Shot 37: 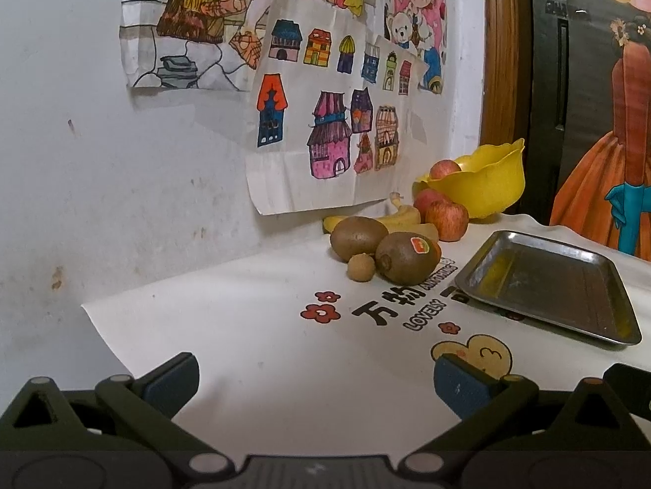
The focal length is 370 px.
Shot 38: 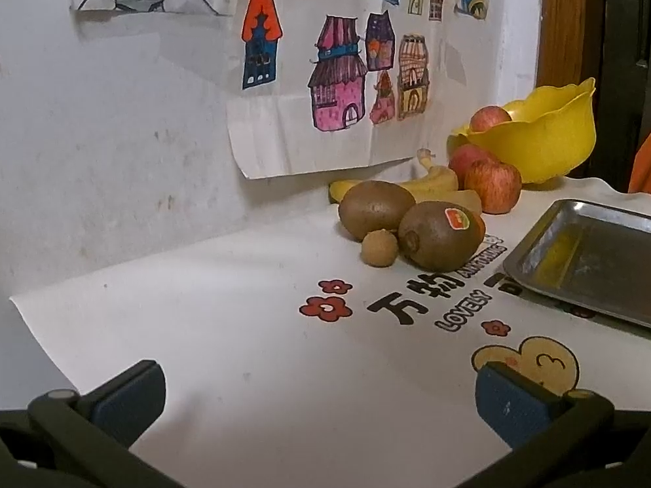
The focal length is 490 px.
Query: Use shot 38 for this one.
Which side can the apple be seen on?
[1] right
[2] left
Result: [1]
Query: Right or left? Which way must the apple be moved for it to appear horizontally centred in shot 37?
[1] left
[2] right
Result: [1]
